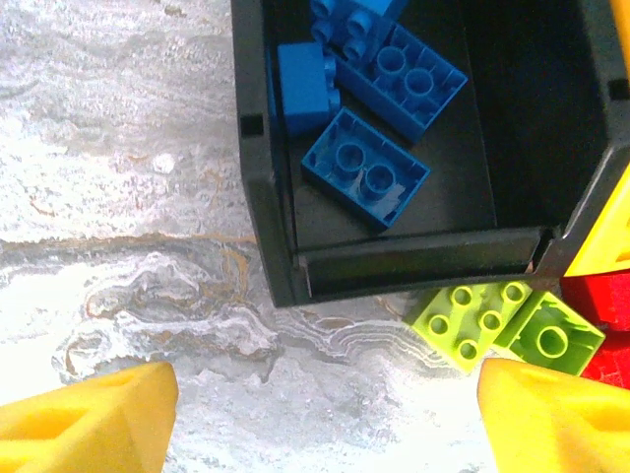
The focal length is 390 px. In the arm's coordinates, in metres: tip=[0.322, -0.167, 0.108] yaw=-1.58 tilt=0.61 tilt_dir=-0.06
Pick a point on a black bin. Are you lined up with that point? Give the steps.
Black bin: at (281, 246)
Where the gripper would land, going straight down: (318, 342)
Error right in the picture ≈ -0.013 m
Error up in the picture ≈ 0.038 m
Picture right, in the arm's axes = (cos(yaw), sin(yaw)) = (cos(-1.58), sin(-1.58)) = (-0.009, -1.000)
Picture up, in the arm's axes = (-sin(yaw), cos(yaw)) = (1.000, -0.009)
Move = error right × picture right + error up × picture up = -0.013 × (-0.009, -1.000) + 0.038 × (1.000, -0.009) = (0.038, 0.013) m
Target = tip + move = (0.322, -0.167) + (0.038, 0.013) = (0.360, -0.154) m
Length of the move = √(0.038² + 0.013²) = 0.040 m
Lined up (within 0.02 m)? 0.040 ≥ 0.02, so no
